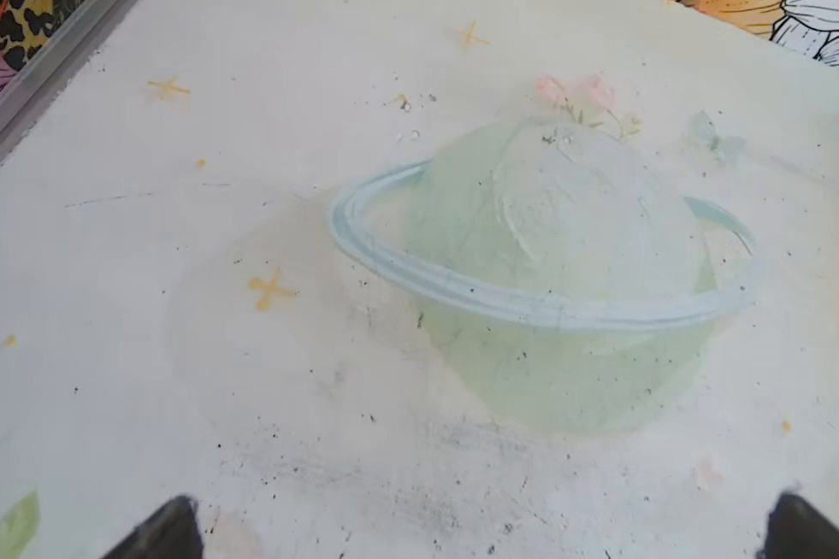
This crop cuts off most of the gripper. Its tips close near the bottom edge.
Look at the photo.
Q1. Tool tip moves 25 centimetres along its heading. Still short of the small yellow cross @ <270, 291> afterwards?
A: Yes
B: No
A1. B: No

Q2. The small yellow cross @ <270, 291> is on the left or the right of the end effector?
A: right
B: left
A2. B: left

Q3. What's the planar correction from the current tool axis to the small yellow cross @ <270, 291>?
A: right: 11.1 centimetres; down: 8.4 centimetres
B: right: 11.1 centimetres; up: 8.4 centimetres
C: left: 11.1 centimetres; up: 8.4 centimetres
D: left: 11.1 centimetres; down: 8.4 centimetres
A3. D: left: 11.1 centimetres; down: 8.4 centimetres

